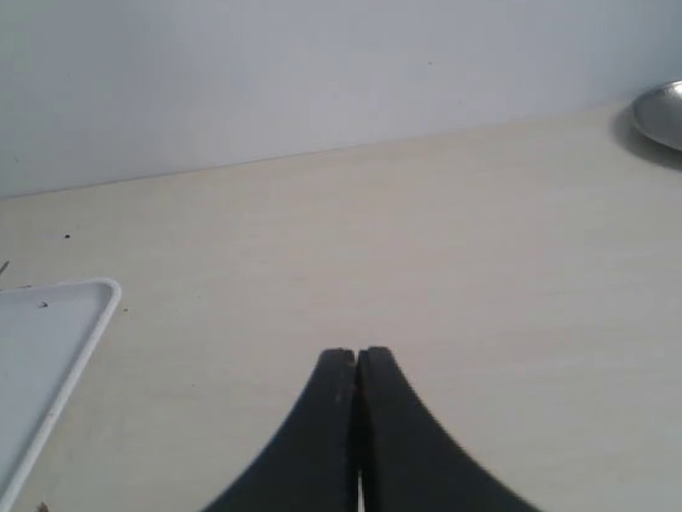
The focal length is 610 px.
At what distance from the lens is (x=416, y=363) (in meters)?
0.388

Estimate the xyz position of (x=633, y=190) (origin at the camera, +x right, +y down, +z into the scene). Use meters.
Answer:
(0.249, -0.056, 0.516)

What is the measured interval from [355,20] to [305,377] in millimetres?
362

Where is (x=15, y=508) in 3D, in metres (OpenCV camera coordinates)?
(-0.176, 0.137, 0.341)

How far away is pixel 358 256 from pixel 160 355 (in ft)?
0.551

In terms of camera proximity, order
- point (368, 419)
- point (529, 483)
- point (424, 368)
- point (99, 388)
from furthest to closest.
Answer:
1. point (99, 388)
2. point (424, 368)
3. point (529, 483)
4. point (368, 419)

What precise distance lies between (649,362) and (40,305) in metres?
0.441

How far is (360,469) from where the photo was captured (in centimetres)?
10.5

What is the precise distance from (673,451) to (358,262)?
0.249 metres

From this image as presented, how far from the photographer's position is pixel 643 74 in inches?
24.78

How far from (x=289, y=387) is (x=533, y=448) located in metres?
0.148

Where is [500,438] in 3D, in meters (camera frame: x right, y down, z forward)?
(0.086, 0.098, 0.334)

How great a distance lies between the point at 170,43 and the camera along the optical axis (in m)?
0.589

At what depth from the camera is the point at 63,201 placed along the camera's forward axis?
0.651 metres

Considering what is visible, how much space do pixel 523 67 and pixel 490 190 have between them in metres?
0.160

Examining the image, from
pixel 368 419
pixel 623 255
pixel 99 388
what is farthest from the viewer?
pixel 623 255

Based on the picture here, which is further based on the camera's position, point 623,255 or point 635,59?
point 635,59

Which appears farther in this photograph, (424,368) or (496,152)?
(496,152)

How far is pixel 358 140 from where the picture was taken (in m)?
0.664

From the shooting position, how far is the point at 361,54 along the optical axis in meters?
0.602

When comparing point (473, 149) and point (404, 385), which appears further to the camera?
point (473, 149)

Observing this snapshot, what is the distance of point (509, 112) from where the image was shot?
2.134 feet

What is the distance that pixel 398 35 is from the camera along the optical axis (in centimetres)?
59.1
